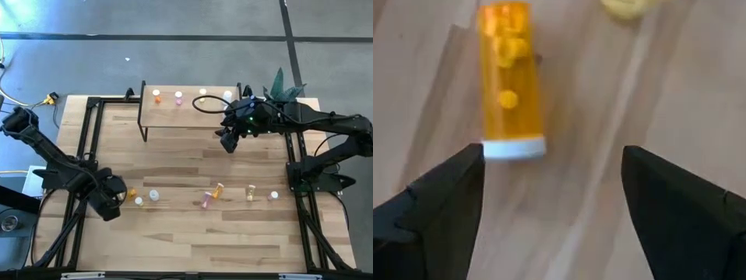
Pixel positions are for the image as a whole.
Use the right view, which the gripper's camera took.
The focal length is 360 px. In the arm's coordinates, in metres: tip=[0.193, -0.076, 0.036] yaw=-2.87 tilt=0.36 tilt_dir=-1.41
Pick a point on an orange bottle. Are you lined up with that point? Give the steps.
Orange bottle: pixel (507, 80)
Where the gripper would land: (546, 144)
Gap right in the image ≈ -0.017 m
Gap up in the image ≈ 0.026 m
Image right, in the arm's axes = (cos(yaw), sin(yaw)) = (cos(-2.87), sin(-2.87)) = (-0.963, -0.268)
Image up, in the arm's axes = (-sin(yaw), cos(yaw)) = (0.268, -0.963)
Move = gap right · image right + gap up · image up = -0.017 · (-0.963, -0.268) + 0.026 · (0.268, -0.963) = (0.023, -0.020) m
Goal = tip + move = (0.193, -0.076) + (0.023, -0.020) = (0.216, -0.096) m
Length of the move = √(0.023² + (-0.020)²) = 0.030 m
Lined up (within 0.02 m)? 0.030 ≥ 0.02, so no
